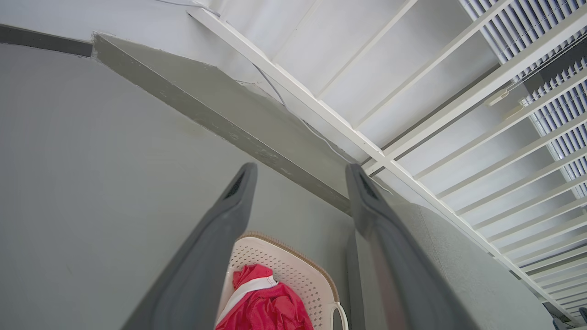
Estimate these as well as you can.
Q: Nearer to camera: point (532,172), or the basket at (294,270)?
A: the basket at (294,270)
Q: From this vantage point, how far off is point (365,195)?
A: Roughly 84 millimeters from the viewpoint.
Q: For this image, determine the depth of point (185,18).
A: It's about 629 millimeters away.
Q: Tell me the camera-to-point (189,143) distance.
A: The camera is 638 millimeters from point (189,143).
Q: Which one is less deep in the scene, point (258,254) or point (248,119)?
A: point (258,254)
